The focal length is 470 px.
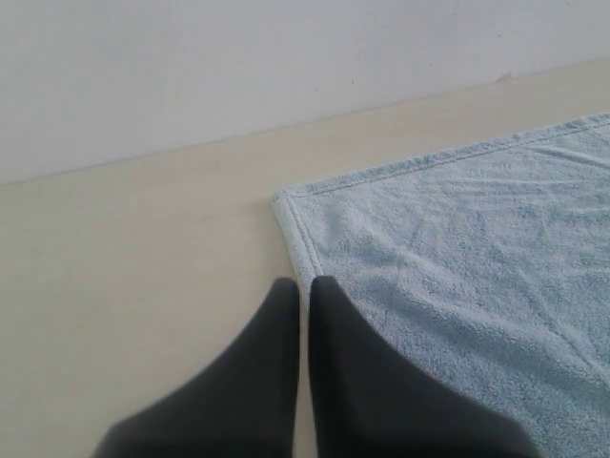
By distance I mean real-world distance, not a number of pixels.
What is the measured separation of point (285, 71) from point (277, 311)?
59.7cm

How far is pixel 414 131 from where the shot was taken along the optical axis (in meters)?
0.606

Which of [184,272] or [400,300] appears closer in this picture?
[400,300]

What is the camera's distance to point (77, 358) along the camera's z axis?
1.250ft

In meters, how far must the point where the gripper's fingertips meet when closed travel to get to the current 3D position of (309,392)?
0.228

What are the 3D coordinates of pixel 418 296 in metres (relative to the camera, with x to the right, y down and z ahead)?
(0.090, 0.069, 0.366)

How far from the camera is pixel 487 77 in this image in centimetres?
70.2

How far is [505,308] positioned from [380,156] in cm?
26.4

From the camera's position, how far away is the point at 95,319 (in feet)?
1.363

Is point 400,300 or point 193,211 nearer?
point 400,300

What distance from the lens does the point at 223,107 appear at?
67.3cm

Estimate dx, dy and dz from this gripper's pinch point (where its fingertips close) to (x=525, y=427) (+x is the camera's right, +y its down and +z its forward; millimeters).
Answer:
(127, 96, 154)

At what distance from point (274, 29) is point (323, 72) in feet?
0.298

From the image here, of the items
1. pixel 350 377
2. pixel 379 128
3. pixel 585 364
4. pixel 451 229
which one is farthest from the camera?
pixel 379 128

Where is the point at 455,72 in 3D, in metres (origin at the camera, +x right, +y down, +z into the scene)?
(0.221, -0.196, 0.691)

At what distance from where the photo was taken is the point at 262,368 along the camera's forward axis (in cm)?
7.4

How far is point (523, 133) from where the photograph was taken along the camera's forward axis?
546mm

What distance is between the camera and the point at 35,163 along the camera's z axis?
674mm

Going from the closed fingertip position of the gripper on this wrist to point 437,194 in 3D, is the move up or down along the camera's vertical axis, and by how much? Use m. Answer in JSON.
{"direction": "up", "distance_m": 0.045}

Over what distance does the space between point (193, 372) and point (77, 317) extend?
143mm

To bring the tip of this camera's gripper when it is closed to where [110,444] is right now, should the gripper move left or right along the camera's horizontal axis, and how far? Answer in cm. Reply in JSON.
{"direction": "left", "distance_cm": 2.3}

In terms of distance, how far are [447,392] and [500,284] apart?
0.327 meters

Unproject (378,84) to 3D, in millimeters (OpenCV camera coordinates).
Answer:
(109, -179, 686)

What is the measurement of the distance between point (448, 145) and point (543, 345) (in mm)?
295

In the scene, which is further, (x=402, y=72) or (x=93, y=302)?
(x=402, y=72)

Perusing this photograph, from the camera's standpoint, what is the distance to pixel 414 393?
65 mm

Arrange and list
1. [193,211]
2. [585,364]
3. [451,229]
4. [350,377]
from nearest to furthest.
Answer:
[350,377] → [585,364] → [451,229] → [193,211]
